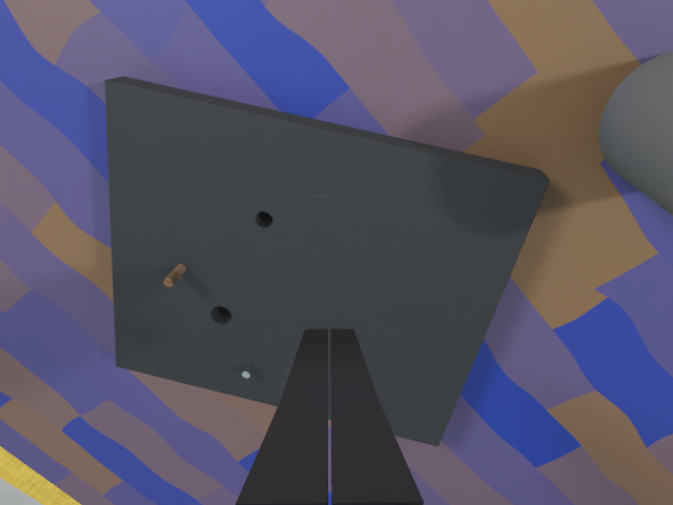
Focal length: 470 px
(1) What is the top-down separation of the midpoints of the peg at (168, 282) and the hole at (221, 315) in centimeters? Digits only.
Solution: 2.8
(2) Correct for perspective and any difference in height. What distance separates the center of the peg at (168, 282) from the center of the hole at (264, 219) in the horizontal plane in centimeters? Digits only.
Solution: 4.7
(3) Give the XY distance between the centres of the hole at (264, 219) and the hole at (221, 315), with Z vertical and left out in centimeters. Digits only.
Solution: 5.5
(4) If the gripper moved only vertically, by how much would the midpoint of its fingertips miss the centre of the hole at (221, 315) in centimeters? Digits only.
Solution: 7.9
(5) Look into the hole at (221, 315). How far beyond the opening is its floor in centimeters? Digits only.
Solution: 0.7
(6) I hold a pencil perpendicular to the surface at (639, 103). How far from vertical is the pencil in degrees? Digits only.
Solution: 90
